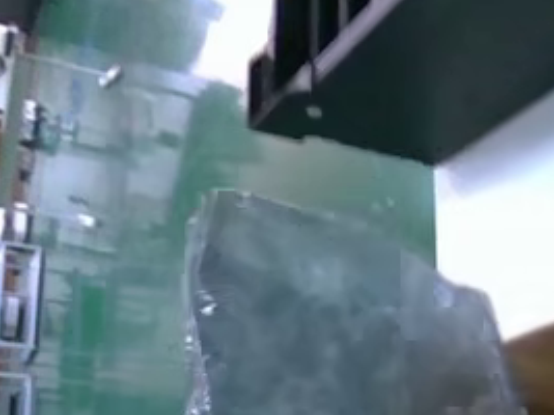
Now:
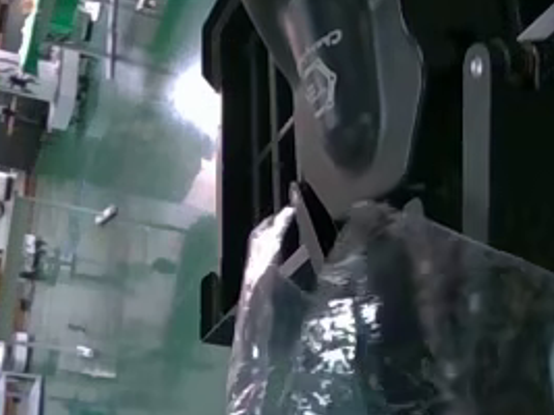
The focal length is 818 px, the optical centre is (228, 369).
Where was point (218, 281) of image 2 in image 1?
[270, 63]
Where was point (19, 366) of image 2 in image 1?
[19, 236]
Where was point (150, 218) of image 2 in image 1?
[156, 83]
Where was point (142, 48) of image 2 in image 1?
out of view
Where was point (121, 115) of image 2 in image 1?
out of view
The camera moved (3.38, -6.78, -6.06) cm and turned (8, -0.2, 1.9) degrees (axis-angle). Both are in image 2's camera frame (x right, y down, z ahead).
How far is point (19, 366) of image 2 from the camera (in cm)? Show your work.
Match in image 1: (19, 236)
Lens distortion: small
Corrected for the turn = (19, 236) rotated by (-8, 0.2, -1.9) degrees = (22, 358)
Parallax in y = 358 − 366 = -8 px, too small to triangulate
Depth by eye ≈ 667.7 cm
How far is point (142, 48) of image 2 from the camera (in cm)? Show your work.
Match in image 1: out of view, so can't triangulate
Depth by eye ≈ 518.7 cm
